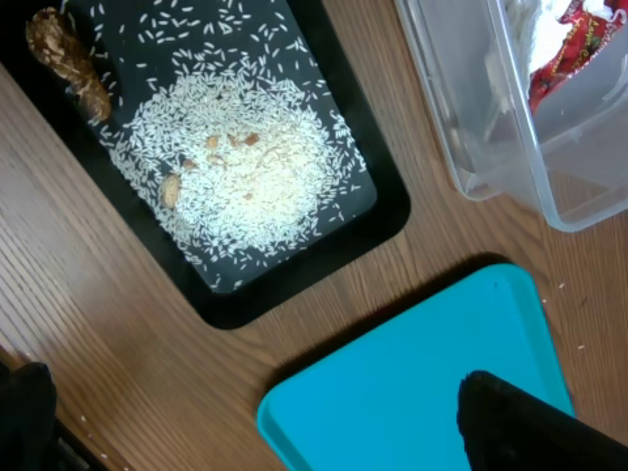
Query: how much further does the gripper need to advance to be level with the teal tray at pixel 360,414
(Unit: centimetres) Leave out the unit.
Result: 25.2
Query: Please give the horizontal and the vertical move that line up the jaws with the teal tray at pixel 360,414. (Unit: centimetres)
Result: right 10.7, then down 29.6
Query: sideways move needed to align with the black tray at pixel 233,309, in centimetres?
Result: left 2.3
Query: How far is the black tray at pixel 233,309 in front of your fingers, counting only the direction they point, in centimetres? Leave out the unit.
Result: 22.9
